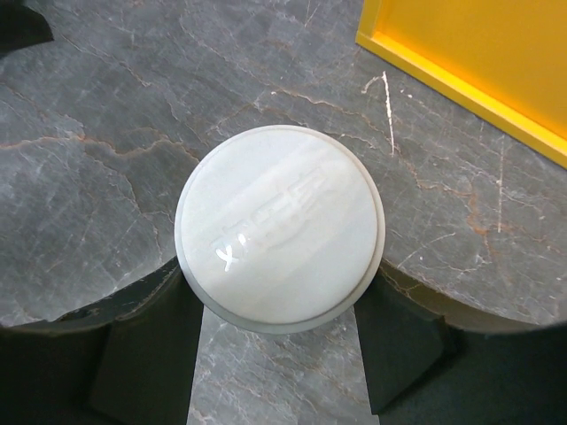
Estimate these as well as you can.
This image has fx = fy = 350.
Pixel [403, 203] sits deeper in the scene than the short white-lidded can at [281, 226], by one hundred thirty-seven millimetres.
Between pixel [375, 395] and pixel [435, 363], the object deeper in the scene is pixel [375, 395].
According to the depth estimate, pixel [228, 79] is two hundred seventy-one millimetres from the camera.
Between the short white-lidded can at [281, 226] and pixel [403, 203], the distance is one hundred sixty-two millimetres.
